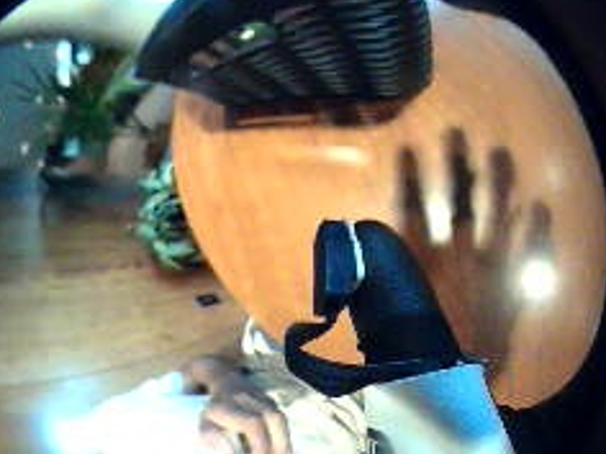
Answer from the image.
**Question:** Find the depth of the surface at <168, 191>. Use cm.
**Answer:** Around 71.6 cm

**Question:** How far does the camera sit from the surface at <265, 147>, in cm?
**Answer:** Around 19.0 cm

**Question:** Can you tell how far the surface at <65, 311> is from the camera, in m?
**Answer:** Around 0.294 m

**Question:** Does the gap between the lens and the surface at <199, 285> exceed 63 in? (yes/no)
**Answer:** No

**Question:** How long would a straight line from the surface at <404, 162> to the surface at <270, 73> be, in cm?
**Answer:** Around 11.2 cm

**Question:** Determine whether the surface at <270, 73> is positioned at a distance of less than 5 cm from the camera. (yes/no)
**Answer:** No

